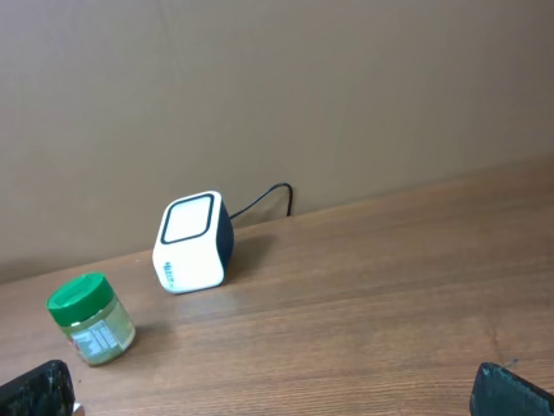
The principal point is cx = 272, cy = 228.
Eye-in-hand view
Q: What are the camera-frame x, y, z coordinates of the green-lidded jar, in centimeters? The axes are x right, y down, z forward.
A: (-18.7, 9.4, 43.2)
Q: Measured from the camera, what are the coordinates of the white barcode scanner along x right, y down, z forward? Please use centimeters.
A: (-9.9, 1.8, 51.4)
